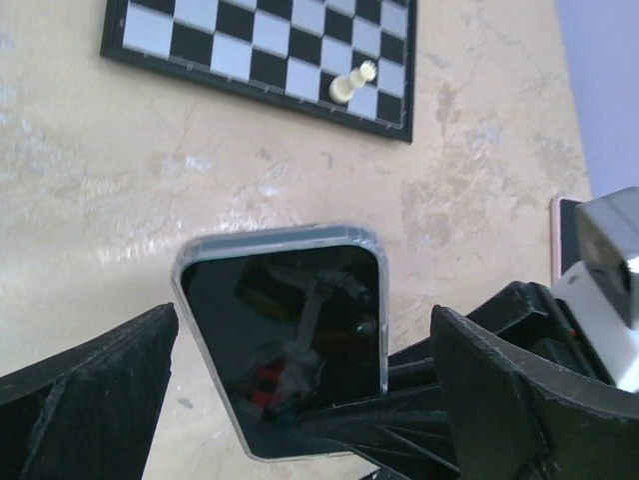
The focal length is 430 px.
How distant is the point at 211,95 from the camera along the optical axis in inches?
15.75

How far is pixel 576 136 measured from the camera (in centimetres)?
67.5

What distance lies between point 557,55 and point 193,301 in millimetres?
737

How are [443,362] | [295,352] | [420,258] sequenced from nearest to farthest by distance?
[443,362]
[295,352]
[420,258]

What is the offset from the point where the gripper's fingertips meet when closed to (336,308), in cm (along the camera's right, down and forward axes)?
(1.2, 0.0, 1.1)

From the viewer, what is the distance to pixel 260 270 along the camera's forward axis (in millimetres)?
146

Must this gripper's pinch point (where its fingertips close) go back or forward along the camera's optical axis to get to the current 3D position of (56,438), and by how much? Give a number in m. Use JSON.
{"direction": "back", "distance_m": 0.067}

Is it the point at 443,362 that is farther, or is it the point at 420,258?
the point at 420,258

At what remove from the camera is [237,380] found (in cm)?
18.1

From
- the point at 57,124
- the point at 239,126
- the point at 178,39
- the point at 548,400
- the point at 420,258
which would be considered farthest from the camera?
the point at 420,258

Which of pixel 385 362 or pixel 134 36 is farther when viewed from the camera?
pixel 134 36

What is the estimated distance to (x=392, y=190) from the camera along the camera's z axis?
0.491 metres

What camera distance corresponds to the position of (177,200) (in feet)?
1.242

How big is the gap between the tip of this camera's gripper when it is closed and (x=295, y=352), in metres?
0.032

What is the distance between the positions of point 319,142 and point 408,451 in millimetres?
322

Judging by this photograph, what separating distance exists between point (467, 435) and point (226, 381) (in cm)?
10.5

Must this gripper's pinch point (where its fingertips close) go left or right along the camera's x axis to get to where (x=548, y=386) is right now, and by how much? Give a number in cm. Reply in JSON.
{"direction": "right", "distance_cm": 4.8}

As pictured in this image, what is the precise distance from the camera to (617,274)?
0.156m

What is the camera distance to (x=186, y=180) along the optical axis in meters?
0.384

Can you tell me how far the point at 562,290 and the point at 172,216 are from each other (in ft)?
0.997

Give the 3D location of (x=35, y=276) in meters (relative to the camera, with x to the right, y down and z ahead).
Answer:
(-0.215, 0.028, 0.325)

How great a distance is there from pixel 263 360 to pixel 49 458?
0.100 metres

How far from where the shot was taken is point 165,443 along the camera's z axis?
1.177 feet

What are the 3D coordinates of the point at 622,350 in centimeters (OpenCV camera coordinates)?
(11.9, 4.3, 16.4)

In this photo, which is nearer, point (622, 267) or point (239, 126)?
point (622, 267)

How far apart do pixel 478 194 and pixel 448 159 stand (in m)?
0.065

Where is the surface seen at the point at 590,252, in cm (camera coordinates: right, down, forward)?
(11.3, 0.5, 17.5)
